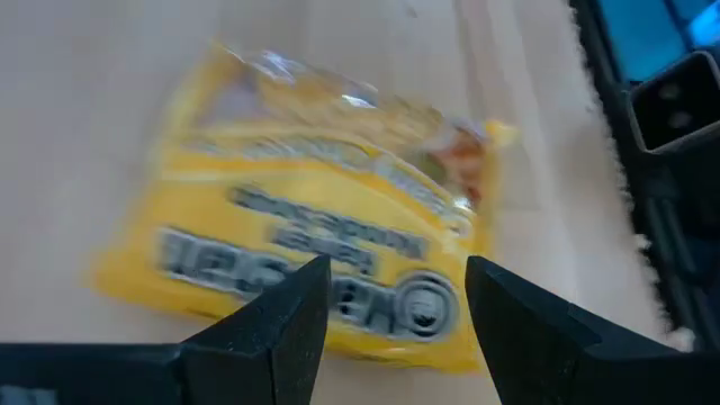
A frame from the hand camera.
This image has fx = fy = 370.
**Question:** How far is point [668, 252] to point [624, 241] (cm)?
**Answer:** 2.4 centimeters

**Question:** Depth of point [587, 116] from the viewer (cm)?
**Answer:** 23.1 centimeters

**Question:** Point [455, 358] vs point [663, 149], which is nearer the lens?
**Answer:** point [455, 358]

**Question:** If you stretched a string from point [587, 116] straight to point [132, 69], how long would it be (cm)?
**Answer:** 25.9 centimeters

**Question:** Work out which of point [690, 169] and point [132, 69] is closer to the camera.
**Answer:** point [132, 69]

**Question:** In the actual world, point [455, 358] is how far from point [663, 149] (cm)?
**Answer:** 18.2 centimeters

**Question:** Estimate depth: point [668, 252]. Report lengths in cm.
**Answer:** 20.0 centimeters

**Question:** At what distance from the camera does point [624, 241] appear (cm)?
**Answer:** 20.2 centimeters

